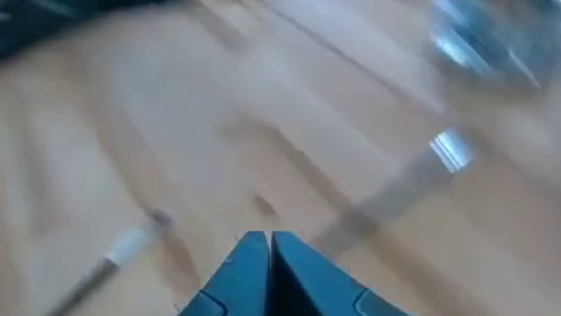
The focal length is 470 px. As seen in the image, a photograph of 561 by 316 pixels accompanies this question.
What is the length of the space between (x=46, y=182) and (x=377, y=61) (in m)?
0.296

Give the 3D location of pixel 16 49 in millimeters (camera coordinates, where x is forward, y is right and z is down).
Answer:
(527, -311, -128)

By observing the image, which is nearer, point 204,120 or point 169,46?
point 204,120

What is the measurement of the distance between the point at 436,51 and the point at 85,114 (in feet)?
1.030

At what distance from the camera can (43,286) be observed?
30.7cm

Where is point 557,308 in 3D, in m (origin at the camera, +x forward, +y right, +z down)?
(0.256, 0.143, 0.078)

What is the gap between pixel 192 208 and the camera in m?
0.334

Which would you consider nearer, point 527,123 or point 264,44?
point 527,123

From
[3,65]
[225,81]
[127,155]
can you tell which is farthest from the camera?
[3,65]

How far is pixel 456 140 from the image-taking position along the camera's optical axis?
33.9 cm

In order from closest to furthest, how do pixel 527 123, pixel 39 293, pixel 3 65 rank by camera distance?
pixel 39 293
pixel 527 123
pixel 3 65

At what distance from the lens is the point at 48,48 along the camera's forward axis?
0.522 metres

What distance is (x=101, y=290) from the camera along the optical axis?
29.8 cm

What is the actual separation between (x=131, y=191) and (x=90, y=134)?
9.0 cm

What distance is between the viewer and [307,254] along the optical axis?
0.090 metres

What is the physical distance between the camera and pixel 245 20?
485 millimetres

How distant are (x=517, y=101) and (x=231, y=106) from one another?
21.6cm

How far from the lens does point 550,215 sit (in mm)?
292

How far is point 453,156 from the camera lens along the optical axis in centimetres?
33.1

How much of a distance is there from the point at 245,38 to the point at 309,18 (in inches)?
2.55

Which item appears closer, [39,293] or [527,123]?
[39,293]

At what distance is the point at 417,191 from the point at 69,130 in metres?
0.302

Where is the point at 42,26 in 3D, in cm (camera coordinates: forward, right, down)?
(52.9, -28.0, -15.4)
